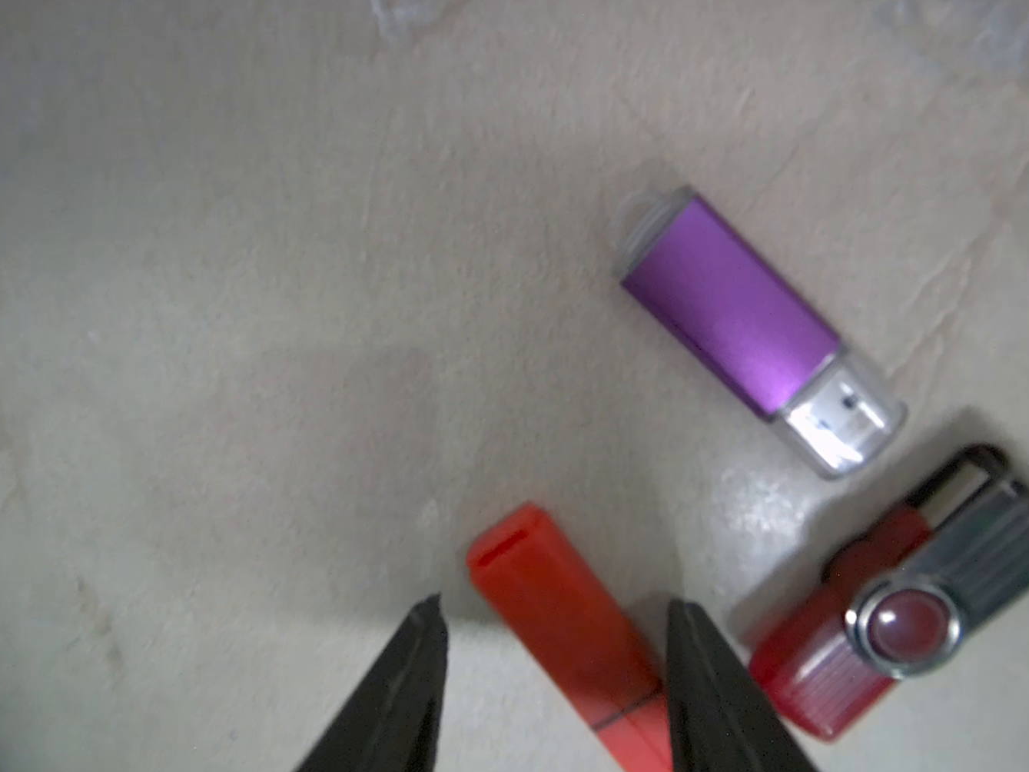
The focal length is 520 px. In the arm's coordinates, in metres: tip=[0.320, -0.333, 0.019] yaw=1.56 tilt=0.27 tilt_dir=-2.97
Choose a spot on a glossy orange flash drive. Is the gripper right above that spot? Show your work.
Glossy orange flash drive: pixel (565, 639)
Spot straight below the gripper: (564, 629)
Gap right in the image ≈ 0.000 m
Gap up in the image ≈ 0.003 m
Image right, in the arm's axes = (cos(yaw), sin(yaw)) = (cos(1.56), sin(1.56)) = (0.011, 1.000)
Image up, in the arm's axes = (-sin(yaw), cos(yaw)) = (-1.000, 0.011)
Move = gap right · image right + gap up · image up = 0.000 · (0.011, 1.000) + 0.003 · (-1.000, 0.011) = (-0.003, 0.000) m
Target = tip + move = (0.320, -0.333) + (-0.003, 0.000) = (0.317, -0.333) m
Distance to move = √((-0.003)² + 0.000²) = 0.003 m
Lined up (within 0.02 m)? 0.003 < 0.02, so yes
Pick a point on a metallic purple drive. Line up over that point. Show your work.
Metallic purple drive: pixel (732, 304)
Spot straight below the gripper: (564, 629)
Gap right in the image ≈ 0.025 m
Gap up in the image ≈ 0.057 m
Image right, in the arm's axes = (cos(yaw), sin(yaw)) = (cos(1.56), sin(1.56)) = (0.011, 1.000)
Image up, in the arm's axes = (-sin(yaw), cos(yaw)) = (-1.000, 0.011)
Move = gap right · image right + gap up · image up = 0.025 · (0.011, 1.000) + 0.057 · (-1.000, 0.011) = (-0.057, 0.026) m
Target = tip + move = (0.320, -0.333) + (-0.057, 0.026) = (0.263, -0.307) m
Distance to move = √((-0.057)² + 0.026²) = 0.063 m
Lined up to begin with (within 0.02 m)? 0.063 ≥ 0.02, so no
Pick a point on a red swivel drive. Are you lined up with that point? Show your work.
Red swivel drive: pixel (965, 567)
Spot straight below the gripper: (564, 629)
Gap right in the image ≈ 0.061 m
Gap up in the image ≈ 0.022 m
Image right, in the arm's axes = (cos(yaw), sin(yaw)) = (cos(1.56), sin(1.56)) = (0.011, 1.000)
Image up, in the arm's axes = (-sin(yaw), cos(yaw)) = (-1.000, 0.011)
Move = gap right · image right + gap up · image up = 0.061 · (0.011, 1.000) + 0.022 · (-1.000, 0.011) = (-0.021, 0.061) m
Target = tip + move = (0.320, -0.333) + (-0.021, 0.061) = (0.299, -0.272) m
Distance to move = √((-0.021)² + 0.061²) = 0.065 m
Lined up (within 0.02 m)? 0.065 ≥ 0.02, so no
